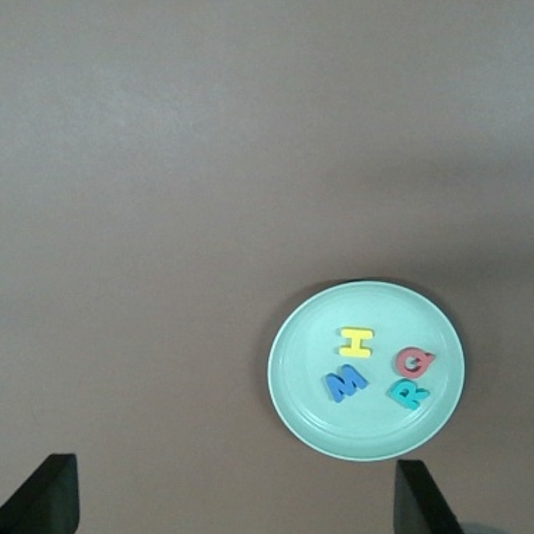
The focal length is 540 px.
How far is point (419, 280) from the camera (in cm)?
54.9
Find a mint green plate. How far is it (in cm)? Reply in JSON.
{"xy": [365, 429], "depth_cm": 58.7}
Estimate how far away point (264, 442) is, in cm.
60.2
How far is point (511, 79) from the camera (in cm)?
49.8
